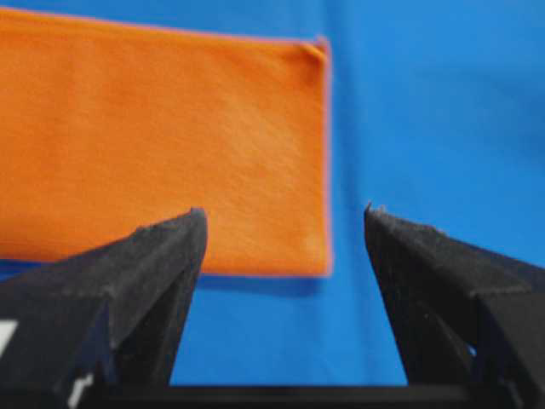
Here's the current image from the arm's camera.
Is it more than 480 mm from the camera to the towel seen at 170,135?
no
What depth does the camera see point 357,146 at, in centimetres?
33.6 cm
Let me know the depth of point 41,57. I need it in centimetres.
33.0 cm
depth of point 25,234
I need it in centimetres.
29.7 cm
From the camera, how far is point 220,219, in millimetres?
302 mm
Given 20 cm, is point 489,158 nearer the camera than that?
no
